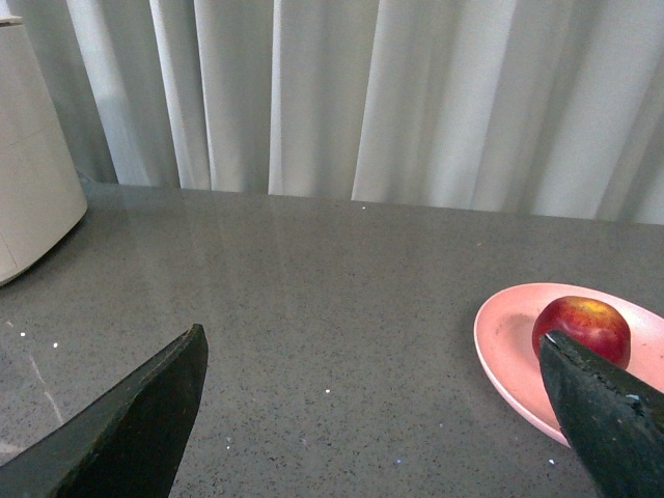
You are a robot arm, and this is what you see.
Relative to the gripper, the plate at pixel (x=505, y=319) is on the right.
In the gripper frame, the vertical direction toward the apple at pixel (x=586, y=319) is down.
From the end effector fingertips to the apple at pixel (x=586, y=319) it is 35 cm.
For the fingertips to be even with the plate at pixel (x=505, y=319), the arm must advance 29 cm.
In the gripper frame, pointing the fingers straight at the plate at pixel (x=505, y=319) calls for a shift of 19 cm right and 22 cm down.
